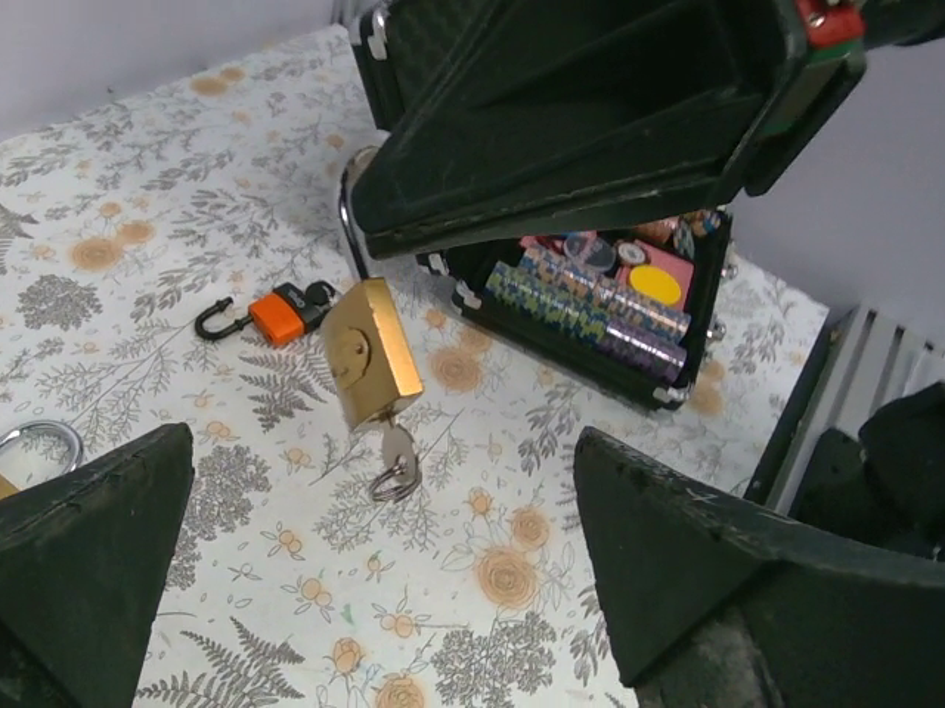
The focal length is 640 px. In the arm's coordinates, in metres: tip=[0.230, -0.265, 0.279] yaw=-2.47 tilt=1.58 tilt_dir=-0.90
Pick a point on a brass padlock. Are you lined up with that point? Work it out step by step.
Brass padlock: pixel (372, 368)
Going straight down, the gripper lands at: (302, 703)
Gap right in the picture ≈ -0.003 m
Gap up in the picture ≈ 0.015 m
Picture right, in the arm's axes = (cos(yaw), sin(yaw)) = (cos(-2.47), sin(-2.47)) = (-0.783, -0.622)
Picture up, in the arm's axes = (-sin(yaw), cos(yaw)) = (0.622, -0.783)
Move = gap right × picture right + gap up × picture up = -0.003 × (-0.783, -0.622) + 0.015 × (0.622, -0.783) = (0.012, -0.010) m
New position = tip + move = (0.230, -0.265) + (0.012, -0.010) = (0.242, -0.275) m
Distance to move = √(0.012² + (-0.010)²) = 0.016 m
Lined up (within 0.02 m)? 0.016 < 0.02, so yes
